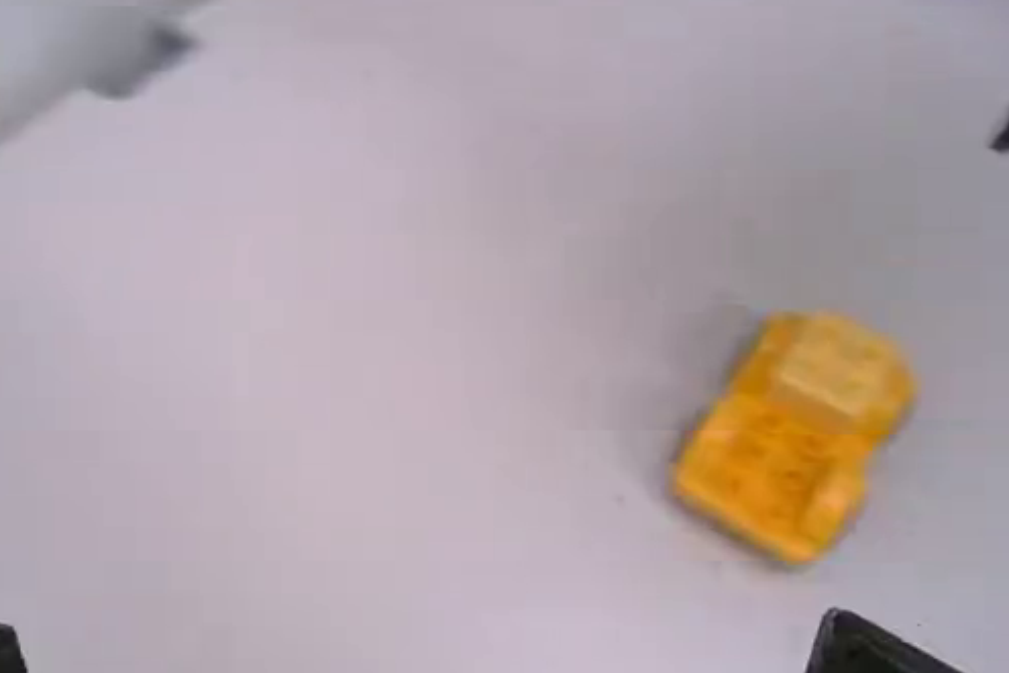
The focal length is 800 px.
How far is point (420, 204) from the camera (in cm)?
38.7
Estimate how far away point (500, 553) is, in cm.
29.5
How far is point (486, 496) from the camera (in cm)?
30.6
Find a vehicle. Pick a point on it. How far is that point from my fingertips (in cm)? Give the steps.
Where the fingertips would meet: pixel (417, 661), depth ~ 9.5 cm
Vehicle: pixel (785, 435), depth ~ 28.7 cm
Forward = object depth - fingertip depth = 28.7 - 9.5 = 19.2 cm
Right of the fingertips ~ 13.4 cm
Down from the fingertips ~ -1.2 cm
Distance = sqrt(forward**2 + right**2 + down**2) = sqrt(19.2**2 + 13.4**2 + (-1.2)**2) = 23.4 cm
